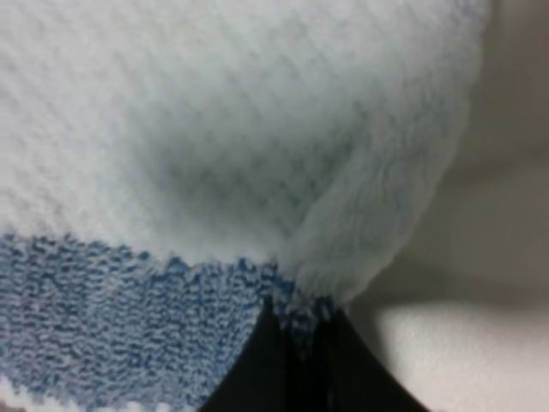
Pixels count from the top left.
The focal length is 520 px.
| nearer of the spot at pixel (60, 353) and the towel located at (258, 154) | The towel located at (258, 154). |
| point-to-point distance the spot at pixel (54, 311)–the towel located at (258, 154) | 7.1 cm. |
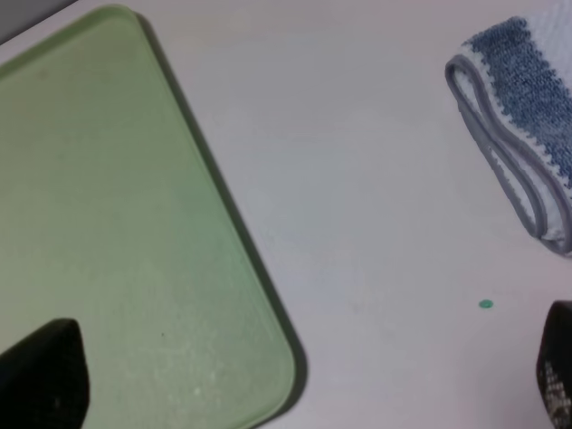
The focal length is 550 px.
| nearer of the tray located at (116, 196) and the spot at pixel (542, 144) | The spot at pixel (542, 144). |
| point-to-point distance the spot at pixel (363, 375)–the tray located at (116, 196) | 23.9 cm. |
